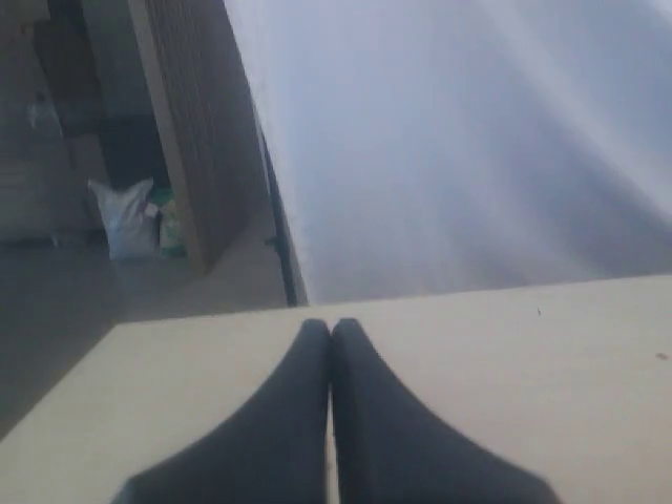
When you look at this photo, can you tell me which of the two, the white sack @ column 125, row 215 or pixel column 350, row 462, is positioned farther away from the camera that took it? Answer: The white sack @ column 125, row 215
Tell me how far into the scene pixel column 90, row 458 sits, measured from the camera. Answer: 18.4 in
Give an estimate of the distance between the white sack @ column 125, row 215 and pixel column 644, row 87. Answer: 98.2 in
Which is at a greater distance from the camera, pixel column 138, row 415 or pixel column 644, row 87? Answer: Pixel column 644, row 87
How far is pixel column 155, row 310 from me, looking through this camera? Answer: 86.1 in
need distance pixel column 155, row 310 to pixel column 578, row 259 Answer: 66.7 in
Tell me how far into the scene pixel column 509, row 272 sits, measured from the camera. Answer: 43.9 in
